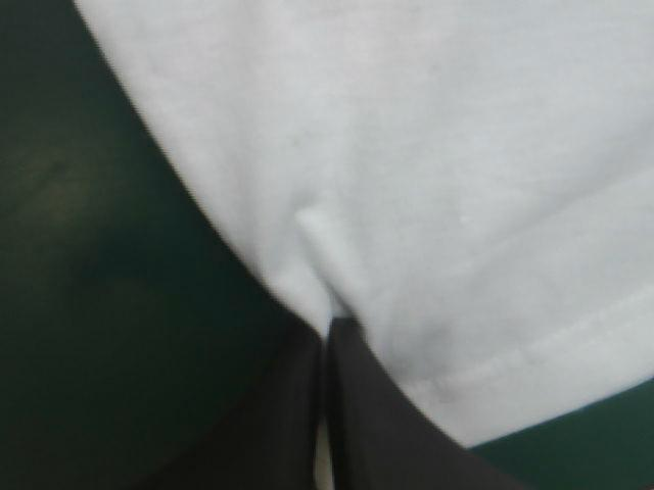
Which is closer: the T-shirt at (409, 152), the spot at (541, 473)?
=> T-shirt at (409, 152)
Give the depth of the spot at (600, 230) relative to the camera. I need it in cm. Digits only.
=> 11.2
What's the depth of the spot at (90, 207) in this frame (cm)? Digits only.
=> 9.5
Along the viewing direction, how far away is the spot at (18, 47) (cm)? Digits only.
=> 8.7
Does the gap between the lens and the spot at (500, 36) exceed 20 cm?
=> No
The T-shirt at (409, 152) to the spot at (90, 207), how far (cm)? Digits only.
=> 6.3
